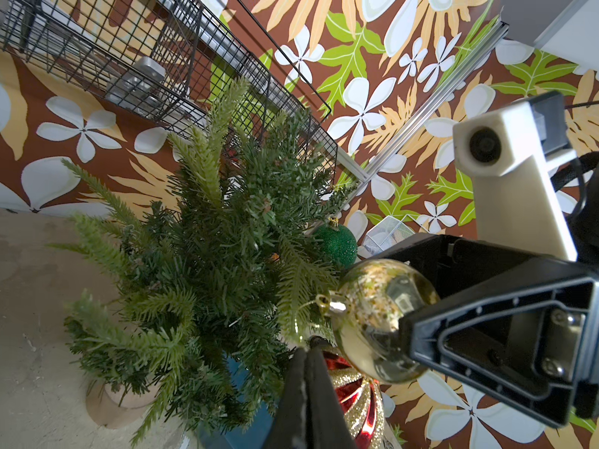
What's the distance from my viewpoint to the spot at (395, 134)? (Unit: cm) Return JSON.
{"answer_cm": 83.3}
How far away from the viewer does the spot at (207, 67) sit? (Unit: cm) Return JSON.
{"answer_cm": 40.7}
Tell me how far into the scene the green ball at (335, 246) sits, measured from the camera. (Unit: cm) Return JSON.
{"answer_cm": 26.8}
